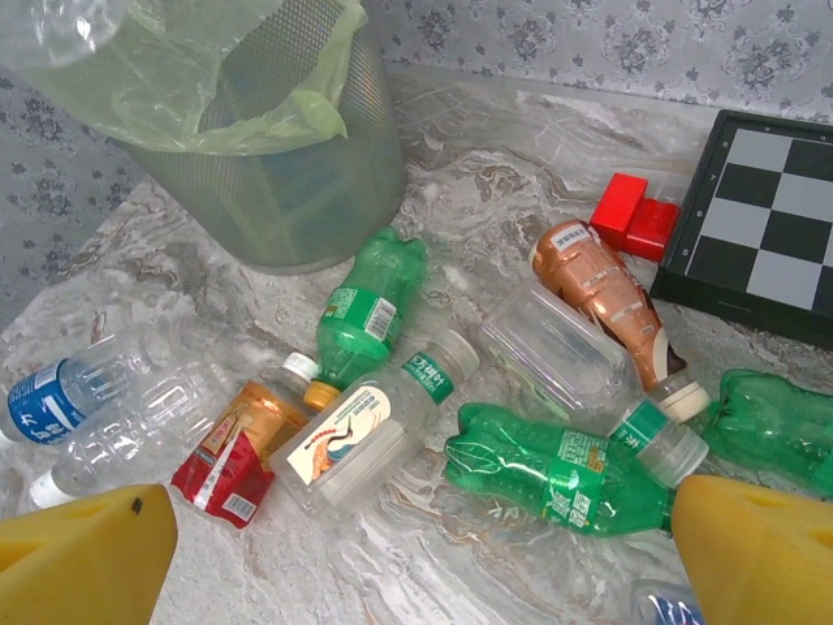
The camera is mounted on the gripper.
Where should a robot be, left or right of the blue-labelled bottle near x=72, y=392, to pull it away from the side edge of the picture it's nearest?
right
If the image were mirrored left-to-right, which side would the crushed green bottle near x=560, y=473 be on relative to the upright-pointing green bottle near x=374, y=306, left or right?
left
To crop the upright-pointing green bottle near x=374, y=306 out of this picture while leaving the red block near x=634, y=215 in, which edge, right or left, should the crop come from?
left
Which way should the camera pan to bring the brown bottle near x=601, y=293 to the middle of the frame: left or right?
right
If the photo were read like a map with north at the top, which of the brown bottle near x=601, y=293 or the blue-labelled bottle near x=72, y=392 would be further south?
the blue-labelled bottle
